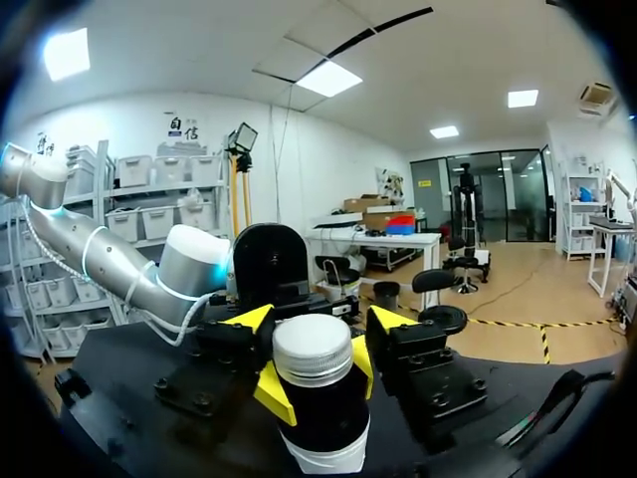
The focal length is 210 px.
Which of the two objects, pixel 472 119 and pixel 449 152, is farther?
pixel 449 152

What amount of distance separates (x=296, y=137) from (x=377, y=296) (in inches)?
85.15

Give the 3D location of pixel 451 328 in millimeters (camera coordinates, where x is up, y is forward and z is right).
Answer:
(-460, 888, 667)

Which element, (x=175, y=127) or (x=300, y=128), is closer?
(x=175, y=127)

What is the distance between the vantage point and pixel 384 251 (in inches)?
115.27

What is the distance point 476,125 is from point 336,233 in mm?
3343

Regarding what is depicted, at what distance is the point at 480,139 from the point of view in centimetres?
316.6

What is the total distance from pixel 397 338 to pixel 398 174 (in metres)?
4.708

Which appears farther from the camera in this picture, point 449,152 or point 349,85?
point 449,152

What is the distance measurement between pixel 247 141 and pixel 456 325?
76.58 inches

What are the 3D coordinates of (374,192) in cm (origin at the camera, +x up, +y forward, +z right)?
(86.7, 366.2, 90.7)

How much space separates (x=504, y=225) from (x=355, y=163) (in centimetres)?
346.5

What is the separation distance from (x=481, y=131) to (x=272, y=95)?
12.360 ft

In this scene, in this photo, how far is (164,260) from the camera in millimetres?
253

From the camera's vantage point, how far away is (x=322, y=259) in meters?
1.644

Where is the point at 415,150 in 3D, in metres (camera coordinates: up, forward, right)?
(2.185, 4.442, 2.215)

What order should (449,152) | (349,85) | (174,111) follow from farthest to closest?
(449,152) → (349,85) → (174,111)

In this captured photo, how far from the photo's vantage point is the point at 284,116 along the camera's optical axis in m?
2.379

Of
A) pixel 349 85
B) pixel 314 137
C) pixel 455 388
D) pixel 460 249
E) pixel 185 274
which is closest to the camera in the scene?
pixel 455 388

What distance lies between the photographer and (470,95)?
5.858 feet

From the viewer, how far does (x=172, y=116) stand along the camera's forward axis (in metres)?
1.468

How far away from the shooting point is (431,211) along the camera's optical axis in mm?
4527

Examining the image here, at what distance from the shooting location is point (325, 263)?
1640mm
